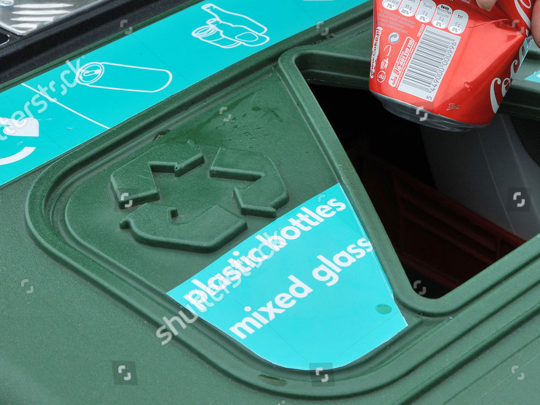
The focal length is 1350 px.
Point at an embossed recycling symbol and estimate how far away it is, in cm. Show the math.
Location: (194, 195)
Opposite edges: (117, 201), (286, 188)
Span in the image = sqrt((286 - 117)**2 + (201 - 188)**2) = 169 px
Real span ~ 8.8 cm
Depth = focal length * real span / span in the image = 1350 * 8.8 / 169 = 70.3 cm
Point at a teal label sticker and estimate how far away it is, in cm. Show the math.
Location: (300, 288)
Opposite edges: (170, 295), (389, 285)
Span in the image = sqrt((389 - 170)**2 + (295 - 285)**2) = 219 px
Real span ~ 10.8 cm
Depth = focal length * real span / span in the image = 1350 * 10.8 / 219 = 66.6 cm
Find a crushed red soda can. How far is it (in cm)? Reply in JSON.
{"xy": [447, 25], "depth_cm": 74.4}
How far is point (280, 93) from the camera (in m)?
0.775
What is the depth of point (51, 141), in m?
0.733
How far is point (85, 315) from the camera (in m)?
0.650
